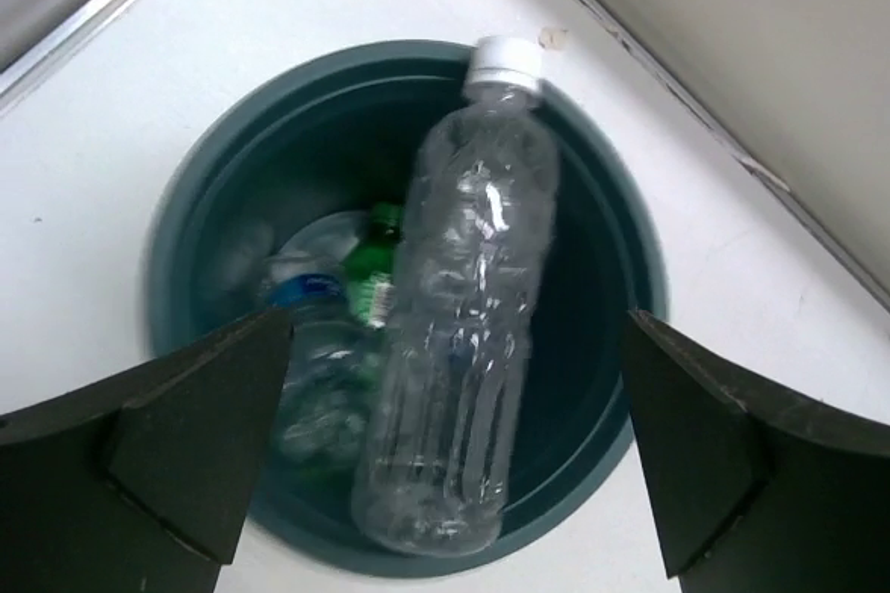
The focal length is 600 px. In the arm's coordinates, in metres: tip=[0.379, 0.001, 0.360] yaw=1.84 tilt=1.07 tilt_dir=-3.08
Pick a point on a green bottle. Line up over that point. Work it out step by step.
Green bottle: at (368, 265)
Going straight down, the gripper lands at: (313, 335)
Error right in the picture ≈ 0.028 m
Error up in the picture ≈ 0.048 m
Picture right, in the arm's axes = (cos(yaw), sin(yaw)) = (cos(1.84), sin(1.84)) = (-0.266, 0.964)
Picture up, in the arm's axes = (-sin(yaw), cos(yaw)) = (-0.964, -0.266)
Move = error right * picture right + error up * picture up = 0.028 * (-0.266, 0.964) + 0.048 * (-0.964, -0.266) = (-0.054, 0.014) m
New position = tip + move = (0.379, 0.001) + (-0.054, 0.014) = (0.325, 0.015) m
Distance to move = sqrt((-0.054)^2 + 0.014^2) = 0.056 m
Already lined up (within 0.02 m)? 0.056 >= 0.02, so no
